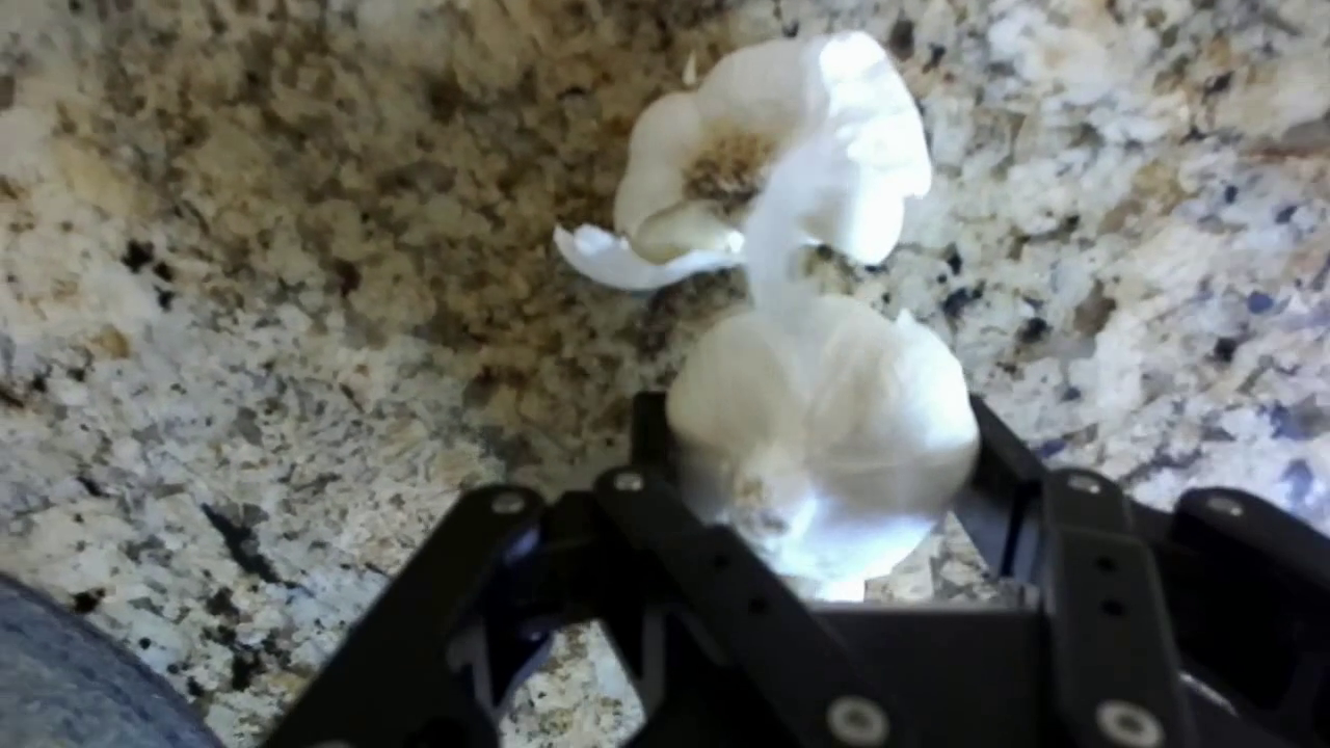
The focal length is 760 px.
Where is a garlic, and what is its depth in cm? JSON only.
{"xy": [819, 413], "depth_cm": 13.4}
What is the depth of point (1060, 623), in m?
0.084
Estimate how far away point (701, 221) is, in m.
0.133
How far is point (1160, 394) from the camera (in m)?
0.184
